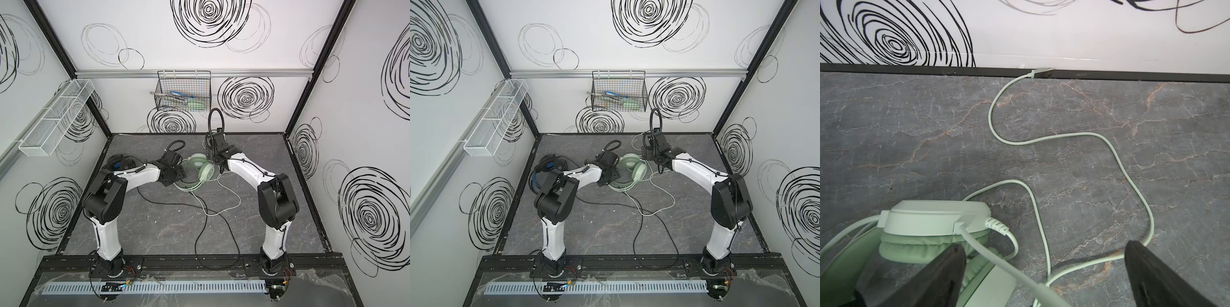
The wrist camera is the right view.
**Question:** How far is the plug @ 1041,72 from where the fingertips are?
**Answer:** 12.5 inches

